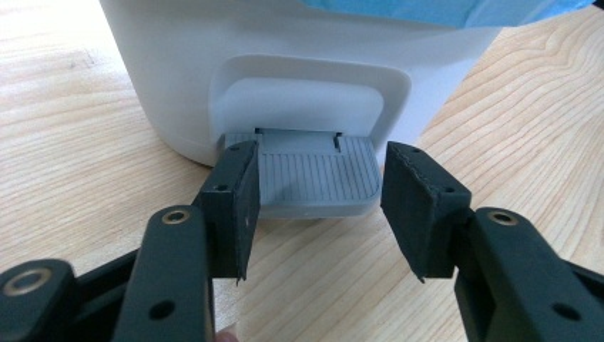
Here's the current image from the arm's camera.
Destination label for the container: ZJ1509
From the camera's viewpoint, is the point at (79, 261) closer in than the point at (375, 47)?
no
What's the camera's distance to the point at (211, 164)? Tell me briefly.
Around 6.2 inches.
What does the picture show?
A black two-fingered gripper is positioned around a grey ribbed pedal at the base of a white container on a wood-grain surface.
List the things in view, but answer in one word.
Gripper, container, pedal, liner, surface
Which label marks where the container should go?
The container should go to ZJ1509.
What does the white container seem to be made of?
Smooth plastic
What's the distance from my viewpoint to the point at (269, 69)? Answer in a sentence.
Its depth is about 4.3 inches.
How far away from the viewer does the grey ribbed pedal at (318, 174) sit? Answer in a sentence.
Its depth is about 5.2 inches.
